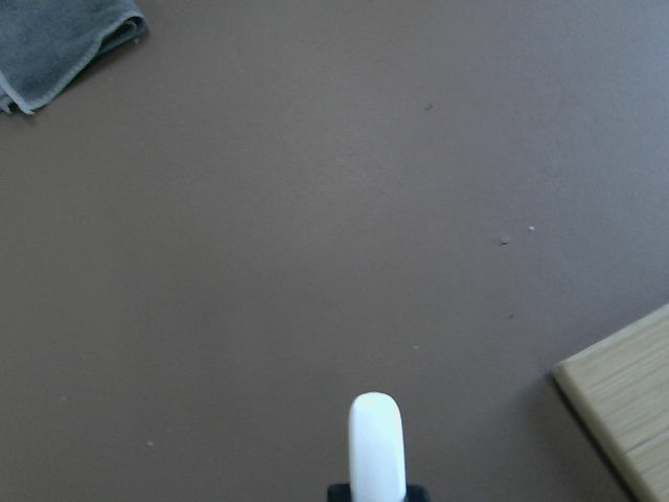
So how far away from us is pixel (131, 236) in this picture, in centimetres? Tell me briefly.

Pixel (131, 236) has a depth from the camera of 28.8 cm.

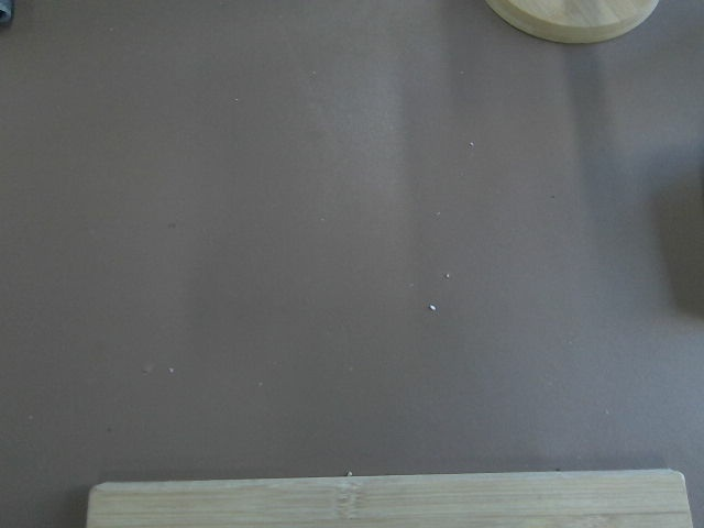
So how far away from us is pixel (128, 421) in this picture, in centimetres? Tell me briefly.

Pixel (128, 421) has a depth from the camera of 30.8 cm.

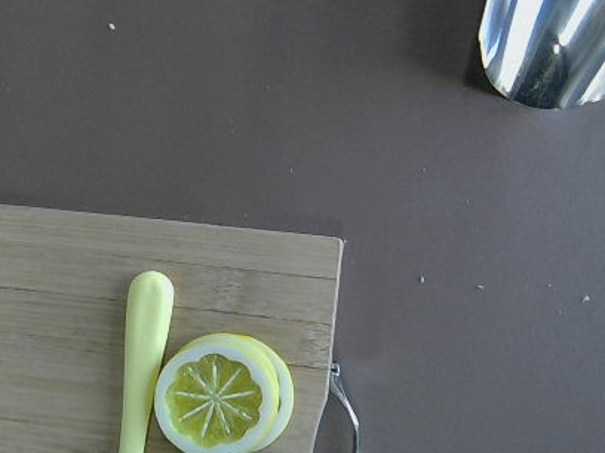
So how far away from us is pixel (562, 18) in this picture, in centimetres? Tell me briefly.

Pixel (562, 18) has a depth from the camera of 33.4 cm.

